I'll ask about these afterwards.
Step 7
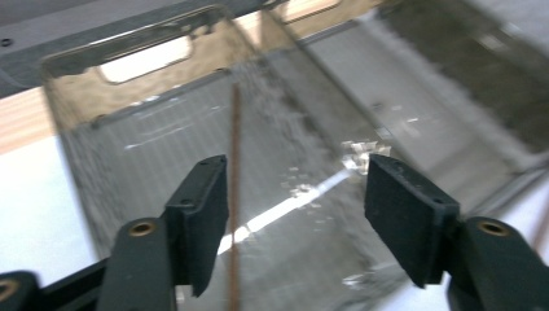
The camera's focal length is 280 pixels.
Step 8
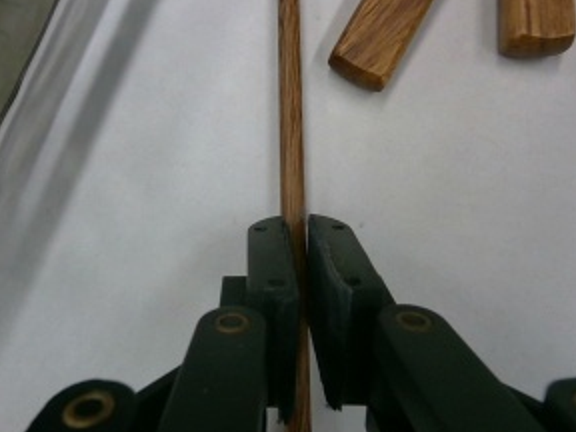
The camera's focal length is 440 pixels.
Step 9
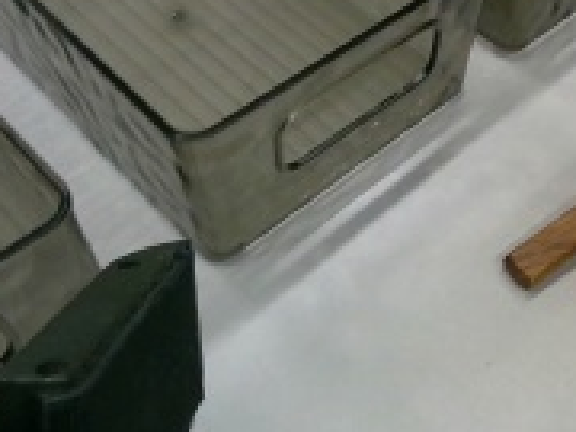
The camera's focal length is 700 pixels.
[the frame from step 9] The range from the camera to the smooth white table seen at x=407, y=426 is 24cm.
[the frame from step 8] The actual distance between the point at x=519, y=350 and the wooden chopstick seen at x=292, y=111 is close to 8cm.
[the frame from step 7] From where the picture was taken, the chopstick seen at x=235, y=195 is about 25cm away.
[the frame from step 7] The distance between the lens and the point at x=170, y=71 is 28cm.
